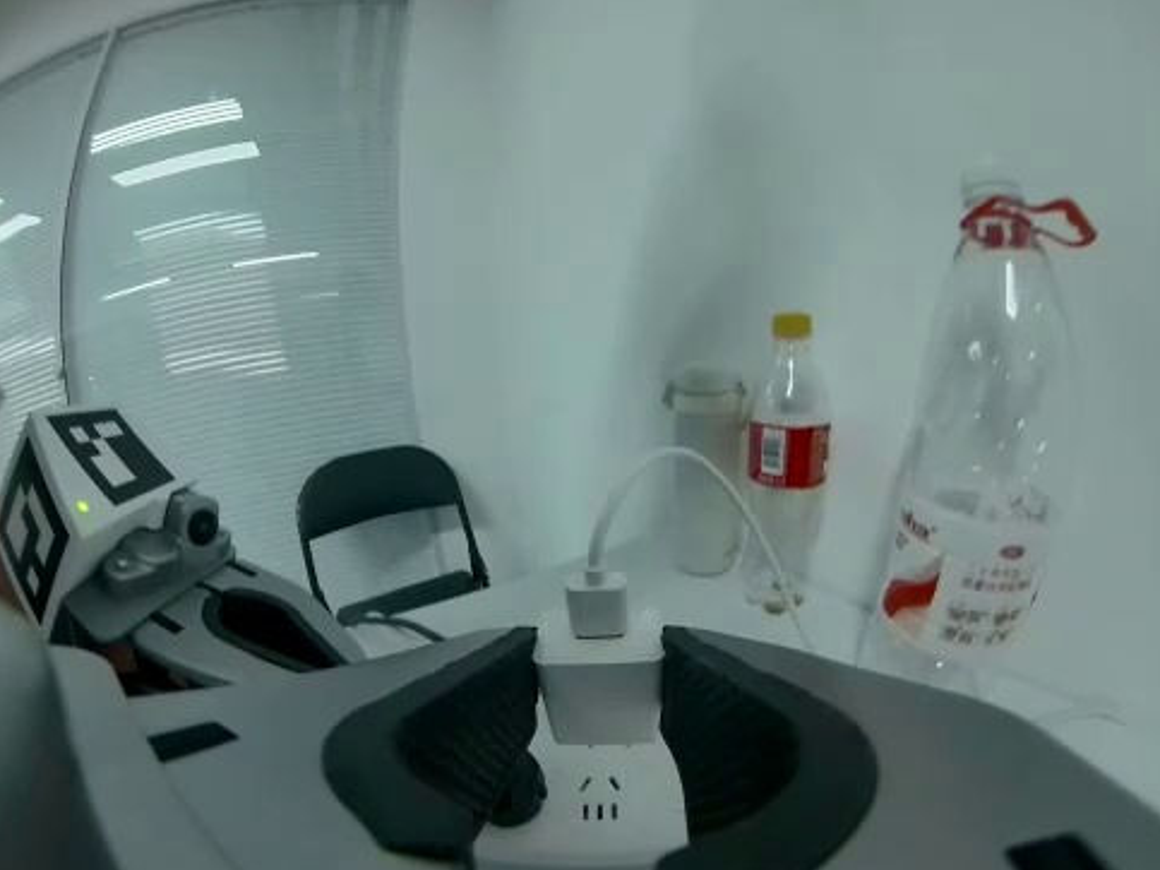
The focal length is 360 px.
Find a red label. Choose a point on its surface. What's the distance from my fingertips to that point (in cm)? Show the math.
Where the fingertips would meet: pixel (585, 622), depth ≈ 10.7 cm
Red label: pixel (781, 455), depth ≈ 24.8 cm
Forward = object depth - fingertip depth = 24.8 - 10.7 = 14.1 cm
Right of the fingertips ≈ 13.3 cm
Down from the fingertips ≈ -5.1 cm
Distance = √(forward² + right² + down²) = √(14.1² + 13.3² + (-5.1)²) = 20.0 cm
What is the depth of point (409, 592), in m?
0.96
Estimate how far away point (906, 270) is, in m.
0.20
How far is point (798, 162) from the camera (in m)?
0.23
